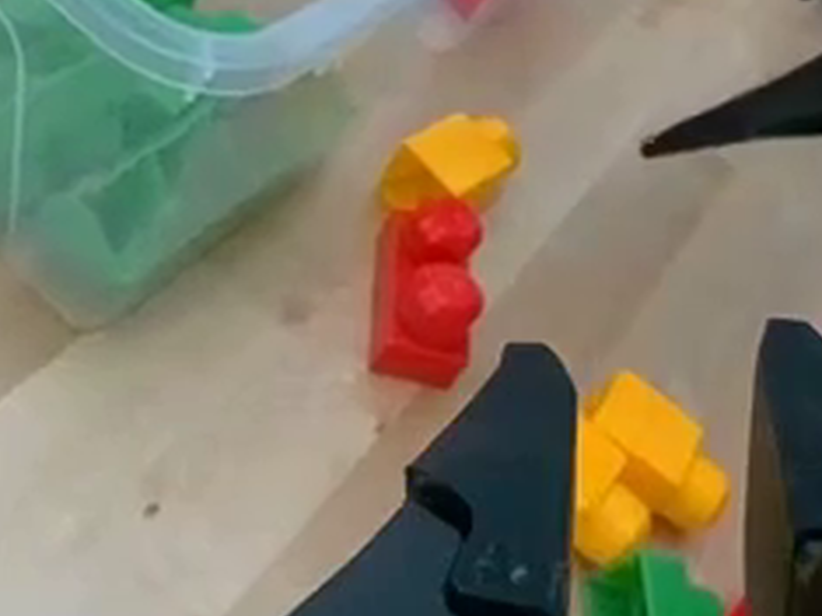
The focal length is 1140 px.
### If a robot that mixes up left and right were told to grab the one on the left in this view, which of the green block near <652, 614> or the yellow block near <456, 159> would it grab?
the green block

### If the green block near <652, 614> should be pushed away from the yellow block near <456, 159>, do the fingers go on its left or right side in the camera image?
left

